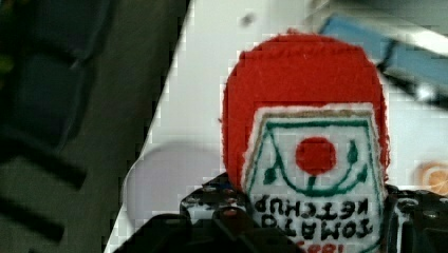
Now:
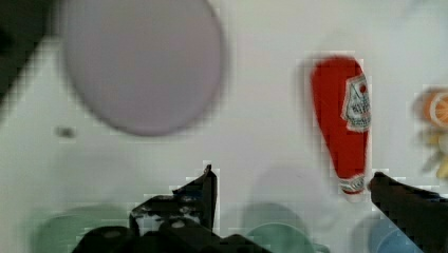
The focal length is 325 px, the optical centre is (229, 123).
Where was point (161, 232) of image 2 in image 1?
on the gripper
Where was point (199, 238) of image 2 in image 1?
on the gripper
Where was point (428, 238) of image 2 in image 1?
on the gripper
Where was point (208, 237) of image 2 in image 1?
on the gripper
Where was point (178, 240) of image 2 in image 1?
on the gripper
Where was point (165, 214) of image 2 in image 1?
on the gripper
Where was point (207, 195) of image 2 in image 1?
on the gripper
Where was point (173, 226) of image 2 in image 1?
on the gripper
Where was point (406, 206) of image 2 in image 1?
on the gripper
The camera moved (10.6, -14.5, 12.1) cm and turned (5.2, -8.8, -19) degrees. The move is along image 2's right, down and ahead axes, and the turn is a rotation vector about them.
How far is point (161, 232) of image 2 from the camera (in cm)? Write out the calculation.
Same point in image 1: it moves with the camera, so can't triangulate
Depth by eye ≈ 10.4 cm
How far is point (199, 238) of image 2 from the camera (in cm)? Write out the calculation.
Same point in image 1: it moves with the camera, so can't triangulate
Depth by eye ≈ 9.3 cm
